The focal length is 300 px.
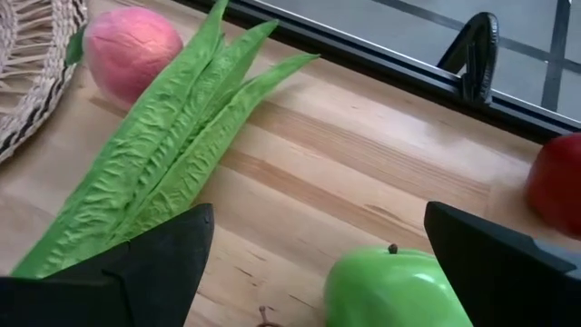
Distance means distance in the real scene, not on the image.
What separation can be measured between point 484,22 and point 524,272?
0.267 metres

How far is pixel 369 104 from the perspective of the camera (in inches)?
10.67

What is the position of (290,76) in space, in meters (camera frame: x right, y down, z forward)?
(-0.005, -0.082, 0.278)

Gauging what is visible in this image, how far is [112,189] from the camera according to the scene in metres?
0.172

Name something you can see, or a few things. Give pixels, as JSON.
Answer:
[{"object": "green apple", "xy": [399, 289]}]

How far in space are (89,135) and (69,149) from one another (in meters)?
0.018

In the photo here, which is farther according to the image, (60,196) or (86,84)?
(86,84)

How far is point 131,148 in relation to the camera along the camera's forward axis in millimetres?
179

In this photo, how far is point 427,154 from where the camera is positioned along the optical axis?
0.833 ft

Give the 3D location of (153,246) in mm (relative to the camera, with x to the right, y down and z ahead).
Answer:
(-34, 20, 70)

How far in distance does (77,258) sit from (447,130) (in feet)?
0.952

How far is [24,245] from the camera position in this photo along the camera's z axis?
204mm

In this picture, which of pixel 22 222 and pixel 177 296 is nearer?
pixel 177 296

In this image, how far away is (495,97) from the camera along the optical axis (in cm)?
25.5

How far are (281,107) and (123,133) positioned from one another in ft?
0.423

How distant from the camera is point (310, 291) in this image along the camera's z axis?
204 millimetres

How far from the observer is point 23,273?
159mm

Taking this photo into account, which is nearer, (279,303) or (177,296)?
(177,296)
